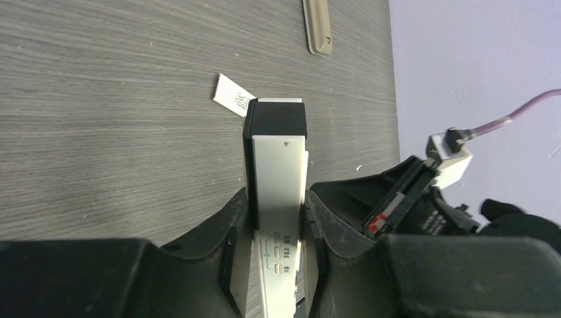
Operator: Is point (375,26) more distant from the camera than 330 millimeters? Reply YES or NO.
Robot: YES
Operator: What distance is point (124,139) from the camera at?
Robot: 20.8 centimeters
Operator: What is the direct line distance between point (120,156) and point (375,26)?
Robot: 63.7 centimeters
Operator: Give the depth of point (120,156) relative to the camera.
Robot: 20.5 centimeters
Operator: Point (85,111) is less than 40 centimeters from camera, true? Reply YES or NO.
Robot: YES
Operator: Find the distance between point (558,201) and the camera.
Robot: 61.0 centimeters
